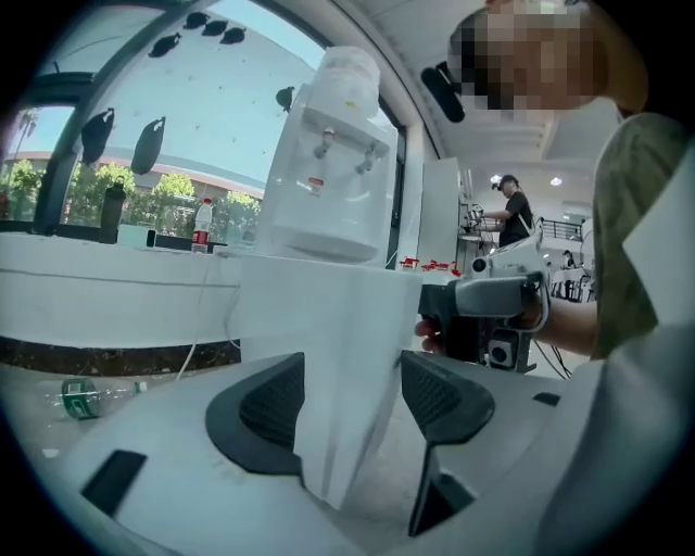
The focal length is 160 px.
Query: the depth at point (236,223)?
Result: roughly 0.71 m
Query: the depth at point (417,207)?
Result: roughly 1.74 m
Query: the depth at point (342,258)?
Result: roughly 0.34 m
Query: the depth at point (280,215)?
Result: roughly 0.28 m
Query: the depth at point (482,168)?
Result: roughly 2.17 m
Query: the depth at point (430,154)?
Result: roughly 1.98 m
Query: How far back from the lens is point (414,234)?
Result: roughly 1.76 m
